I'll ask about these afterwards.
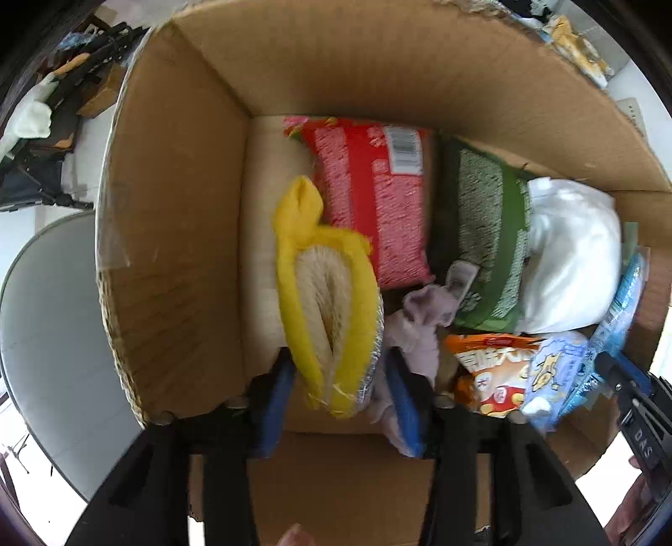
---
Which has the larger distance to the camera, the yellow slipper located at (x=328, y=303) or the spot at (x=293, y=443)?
The spot at (x=293, y=443)

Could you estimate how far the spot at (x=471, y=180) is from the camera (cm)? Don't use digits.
Thirteen centimetres

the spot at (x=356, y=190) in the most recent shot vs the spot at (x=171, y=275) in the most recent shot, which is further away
The spot at (x=356, y=190) in the most recent shot

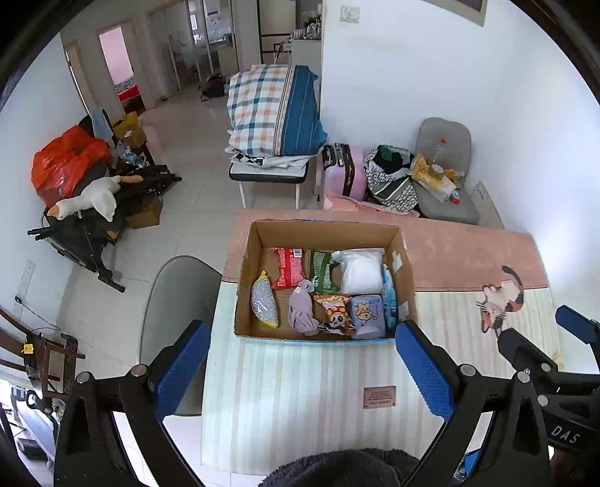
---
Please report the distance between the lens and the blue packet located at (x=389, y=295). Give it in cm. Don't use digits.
Fifty centimetres

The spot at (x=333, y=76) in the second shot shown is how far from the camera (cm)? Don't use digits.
Ninety-two centimetres

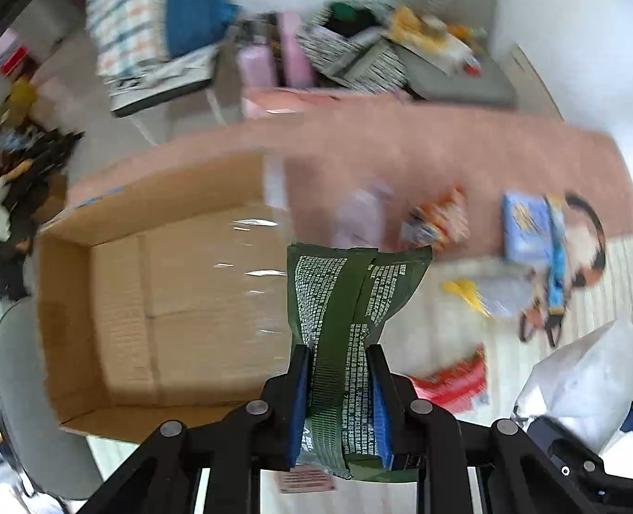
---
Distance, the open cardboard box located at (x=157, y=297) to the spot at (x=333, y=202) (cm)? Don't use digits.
Twenty-six centimetres

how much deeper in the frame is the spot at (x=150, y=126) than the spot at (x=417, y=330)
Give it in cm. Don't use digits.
Ninety-five centimetres

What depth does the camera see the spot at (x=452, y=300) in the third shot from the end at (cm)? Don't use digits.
Thirteen centimetres

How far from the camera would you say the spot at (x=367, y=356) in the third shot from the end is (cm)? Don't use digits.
Eight centimetres

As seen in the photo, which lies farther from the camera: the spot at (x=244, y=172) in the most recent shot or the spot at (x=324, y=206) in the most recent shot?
The spot at (x=324, y=206) in the most recent shot

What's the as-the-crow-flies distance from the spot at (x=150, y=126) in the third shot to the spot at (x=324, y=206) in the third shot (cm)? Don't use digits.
One hundred forty-six centimetres

